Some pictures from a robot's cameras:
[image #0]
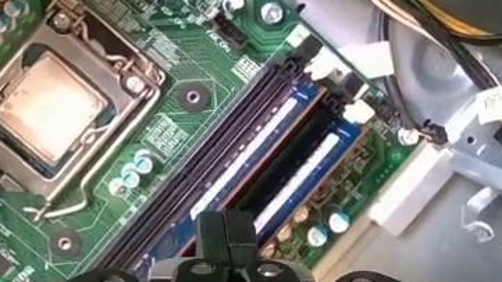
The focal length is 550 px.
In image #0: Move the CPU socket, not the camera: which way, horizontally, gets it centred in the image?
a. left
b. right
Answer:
b.
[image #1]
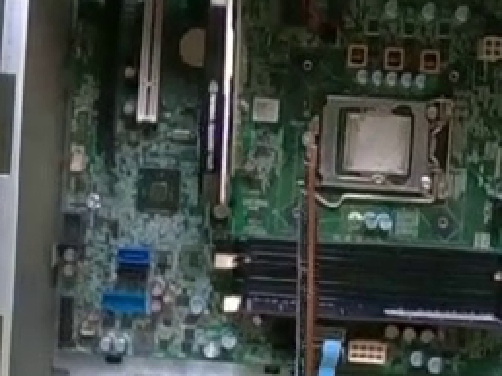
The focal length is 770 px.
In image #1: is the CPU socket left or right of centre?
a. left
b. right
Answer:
b.
